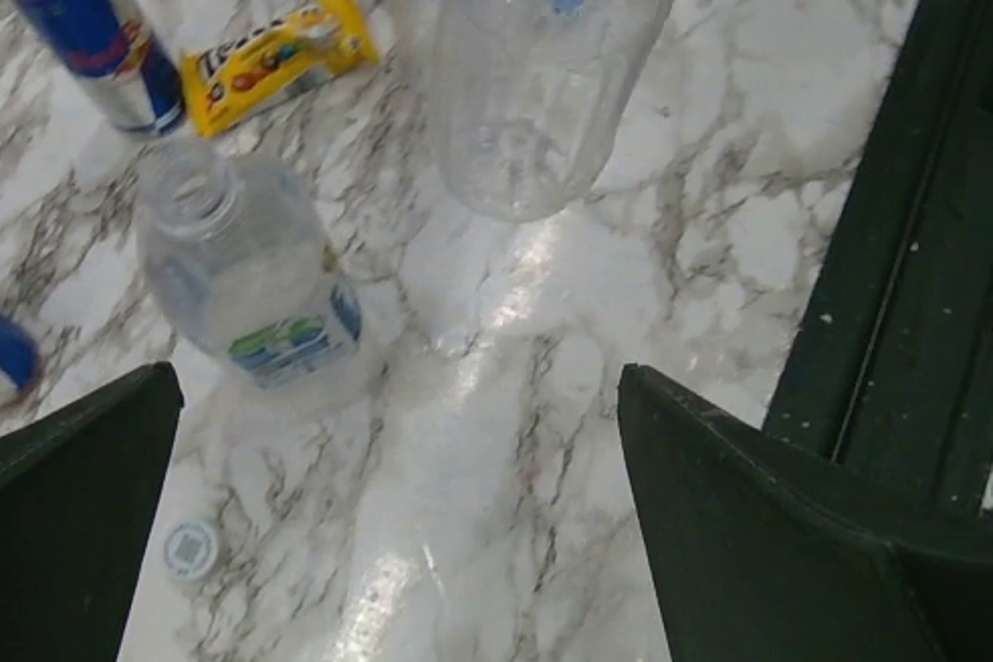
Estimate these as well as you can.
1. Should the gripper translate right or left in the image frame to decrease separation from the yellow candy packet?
Left
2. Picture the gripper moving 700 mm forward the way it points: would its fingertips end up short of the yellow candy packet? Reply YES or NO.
NO
